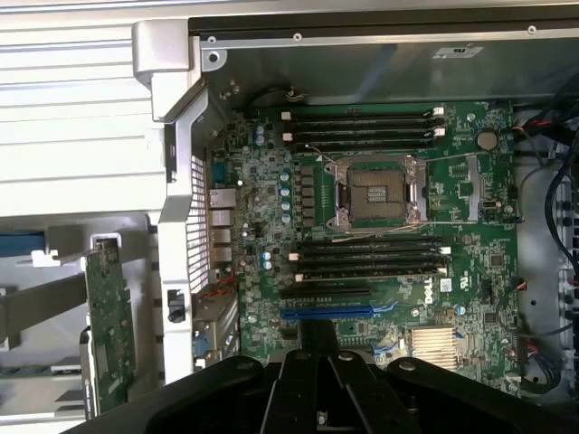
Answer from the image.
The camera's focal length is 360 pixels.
Of the pair the surface at (x=270, y=33) and the gpu at (x=109, y=335), the one farther out is the gpu at (x=109, y=335).
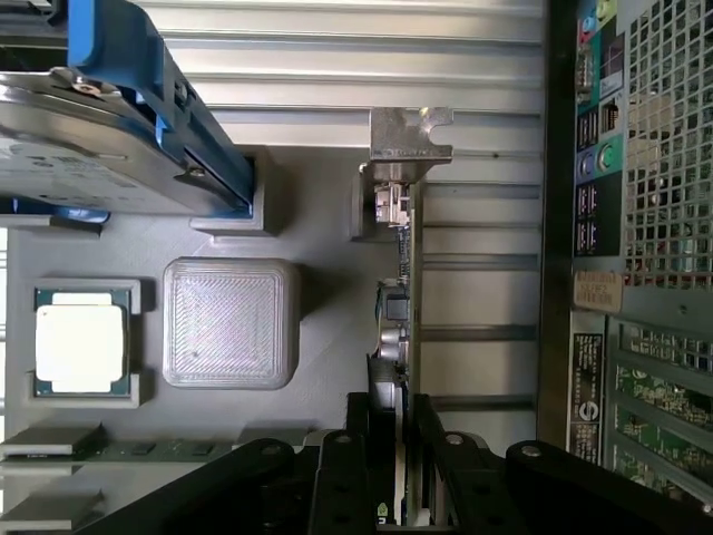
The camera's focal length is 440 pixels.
Of the pair the surface at (x=527, y=368) and the surface at (x=181, y=288), the one farther out is the surface at (x=527, y=368).
